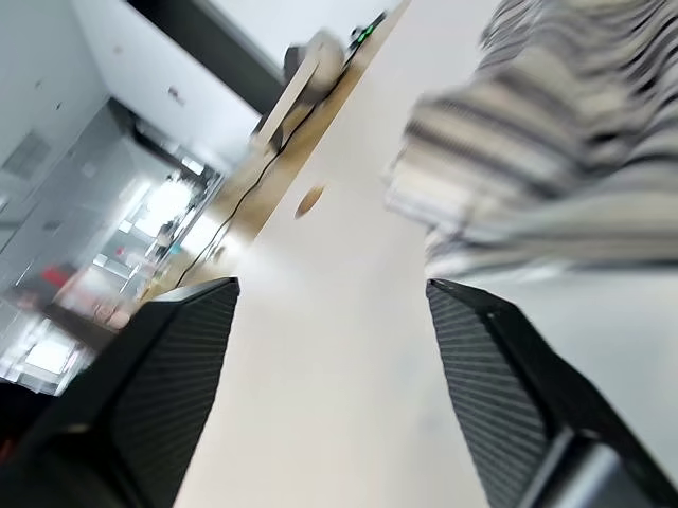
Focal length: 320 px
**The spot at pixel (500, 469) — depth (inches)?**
2.4 inches

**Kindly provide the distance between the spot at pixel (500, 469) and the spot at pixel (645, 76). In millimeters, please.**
157 millimeters

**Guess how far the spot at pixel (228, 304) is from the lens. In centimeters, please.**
9.2 centimeters

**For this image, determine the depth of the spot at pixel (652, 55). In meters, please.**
0.125 meters

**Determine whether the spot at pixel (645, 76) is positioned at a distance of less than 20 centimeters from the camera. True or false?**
true

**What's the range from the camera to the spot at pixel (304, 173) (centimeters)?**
44.3 centimeters

